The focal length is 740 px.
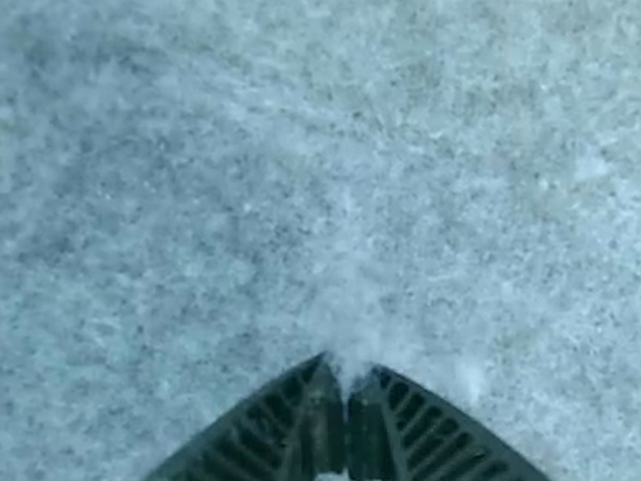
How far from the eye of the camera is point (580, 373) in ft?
0.46

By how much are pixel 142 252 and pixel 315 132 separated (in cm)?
4.1

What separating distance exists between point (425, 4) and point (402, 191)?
4.0cm

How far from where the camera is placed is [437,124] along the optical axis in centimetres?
14.9

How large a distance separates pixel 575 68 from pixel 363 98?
0.145ft

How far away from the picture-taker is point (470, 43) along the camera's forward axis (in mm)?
150

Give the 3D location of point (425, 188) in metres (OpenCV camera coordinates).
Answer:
(0.021, -0.010, 0.147)

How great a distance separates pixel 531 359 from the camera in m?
0.14

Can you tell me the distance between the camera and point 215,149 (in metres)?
0.15

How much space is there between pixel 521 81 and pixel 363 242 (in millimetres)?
47

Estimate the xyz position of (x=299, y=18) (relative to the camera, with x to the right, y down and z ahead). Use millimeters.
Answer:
(-4, -46, 154)

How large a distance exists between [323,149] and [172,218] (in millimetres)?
33

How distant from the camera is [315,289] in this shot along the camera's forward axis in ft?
0.48

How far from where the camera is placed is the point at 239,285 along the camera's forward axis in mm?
148

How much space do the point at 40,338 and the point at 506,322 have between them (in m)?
0.09

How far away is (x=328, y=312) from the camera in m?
0.15

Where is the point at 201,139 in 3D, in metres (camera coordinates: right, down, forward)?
(-0.024, -0.020, 0.153)

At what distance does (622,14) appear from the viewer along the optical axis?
0.15 meters
